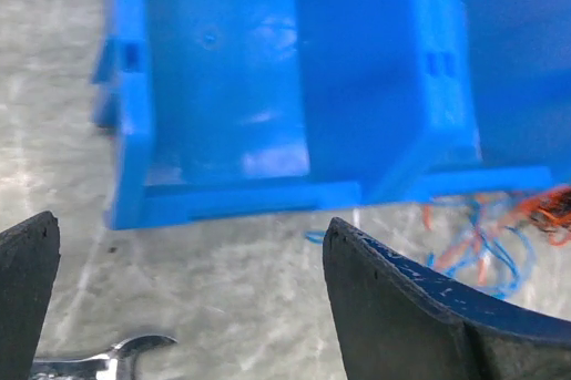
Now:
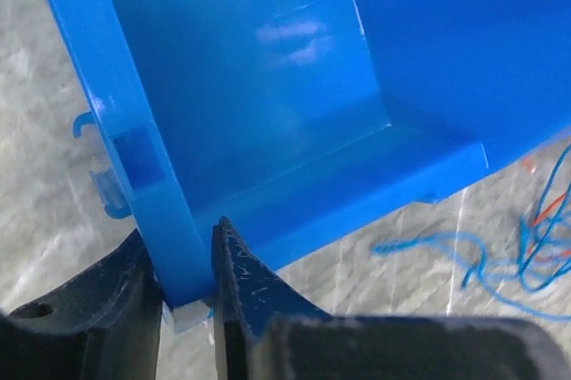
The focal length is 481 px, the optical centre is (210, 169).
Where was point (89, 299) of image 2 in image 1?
on the gripper
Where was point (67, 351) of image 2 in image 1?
on the gripper
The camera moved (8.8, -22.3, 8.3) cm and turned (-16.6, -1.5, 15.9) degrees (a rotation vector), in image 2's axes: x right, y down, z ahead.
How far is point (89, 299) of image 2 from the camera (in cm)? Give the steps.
In image 1: it moves with the camera, so can't triangulate
Estimated depth ≈ 8.2 cm
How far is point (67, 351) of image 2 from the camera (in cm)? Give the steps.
In image 1: it moves with the camera, so can't triangulate
Estimated depth ≈ 4.7 cm
